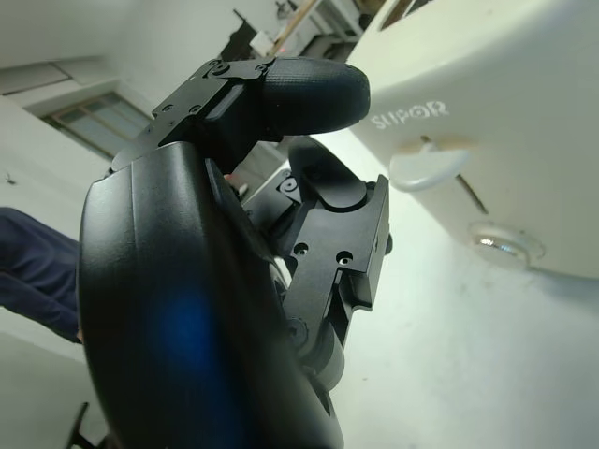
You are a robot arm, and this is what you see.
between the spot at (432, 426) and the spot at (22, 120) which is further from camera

The spot at (22, 120).

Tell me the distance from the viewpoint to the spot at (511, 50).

~3.0 inches.

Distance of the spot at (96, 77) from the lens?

~121.9 inches.

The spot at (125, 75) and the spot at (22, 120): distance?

~68.6 inches.

